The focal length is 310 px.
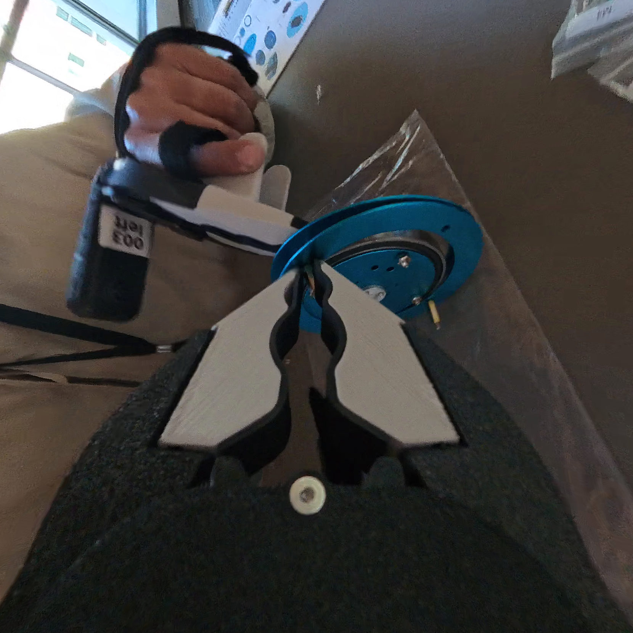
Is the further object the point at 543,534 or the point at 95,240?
the point at 95,240

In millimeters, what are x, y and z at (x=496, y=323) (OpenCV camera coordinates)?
(110, 4, 191)

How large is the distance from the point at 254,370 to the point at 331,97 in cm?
34.4

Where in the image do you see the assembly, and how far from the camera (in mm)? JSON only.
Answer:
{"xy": [381, 218], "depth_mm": 134}

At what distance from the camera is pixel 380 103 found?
0.886ft

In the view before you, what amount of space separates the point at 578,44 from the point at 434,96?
0.087m

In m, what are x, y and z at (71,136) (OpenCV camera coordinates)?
(-0.285, -0.210, 0.339)

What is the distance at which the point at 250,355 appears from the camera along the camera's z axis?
0.085 meters

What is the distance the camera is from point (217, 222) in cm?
15.9

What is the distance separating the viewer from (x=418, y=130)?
0.786ft

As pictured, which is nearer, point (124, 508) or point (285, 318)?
point (124, 508)

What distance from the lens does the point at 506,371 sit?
0.185 meters

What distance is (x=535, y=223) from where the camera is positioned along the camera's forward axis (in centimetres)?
18.1

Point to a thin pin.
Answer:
(311, 281)

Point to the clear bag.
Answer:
(500, 329)

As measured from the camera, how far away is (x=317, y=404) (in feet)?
0.918

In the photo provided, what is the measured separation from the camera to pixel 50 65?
2.192 metres

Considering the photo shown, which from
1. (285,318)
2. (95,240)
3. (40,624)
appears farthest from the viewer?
(95,240)

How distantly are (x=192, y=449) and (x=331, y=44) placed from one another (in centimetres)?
42.4

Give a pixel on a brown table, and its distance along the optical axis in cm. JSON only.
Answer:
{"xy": [460, 52], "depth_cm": 22.2}

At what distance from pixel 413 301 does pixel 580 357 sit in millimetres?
88
